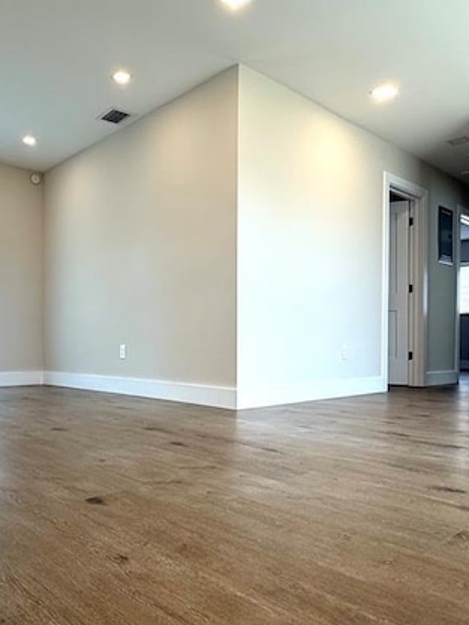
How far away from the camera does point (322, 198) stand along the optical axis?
14.4 ft

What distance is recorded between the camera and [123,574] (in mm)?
968

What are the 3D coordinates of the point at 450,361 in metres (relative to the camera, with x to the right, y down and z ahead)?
(2.66, 0.65, 6.43)

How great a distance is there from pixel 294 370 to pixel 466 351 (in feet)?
16.4

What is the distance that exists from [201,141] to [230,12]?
3.20 feet

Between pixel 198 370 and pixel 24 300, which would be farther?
pixel 24 300

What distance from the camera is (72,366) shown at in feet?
17.6

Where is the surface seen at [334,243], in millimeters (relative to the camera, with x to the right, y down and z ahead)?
(855, -578, 4506)

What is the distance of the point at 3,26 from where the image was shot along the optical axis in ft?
10.5

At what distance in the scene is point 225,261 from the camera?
3690 millimetres

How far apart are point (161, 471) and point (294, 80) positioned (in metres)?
3.25

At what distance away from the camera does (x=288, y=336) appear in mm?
4007

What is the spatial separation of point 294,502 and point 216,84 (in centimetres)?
329

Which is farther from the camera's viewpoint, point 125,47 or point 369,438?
point 125,47

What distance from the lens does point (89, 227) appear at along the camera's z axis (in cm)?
515

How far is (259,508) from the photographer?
1.40 m

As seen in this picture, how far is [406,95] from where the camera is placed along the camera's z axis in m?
4.29

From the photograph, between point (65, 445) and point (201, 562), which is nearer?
point (201, 562)

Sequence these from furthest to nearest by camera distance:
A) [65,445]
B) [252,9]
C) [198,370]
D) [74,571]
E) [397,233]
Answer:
[397,233]
[198,370]
[252,9]
[65,445]
[74,571]

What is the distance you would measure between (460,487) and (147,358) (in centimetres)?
310

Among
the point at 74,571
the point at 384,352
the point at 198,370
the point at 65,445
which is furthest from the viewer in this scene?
the point at 384,352

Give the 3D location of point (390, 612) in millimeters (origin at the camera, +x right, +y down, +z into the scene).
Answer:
(270, 526, 862)

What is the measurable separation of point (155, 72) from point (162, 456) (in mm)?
2943
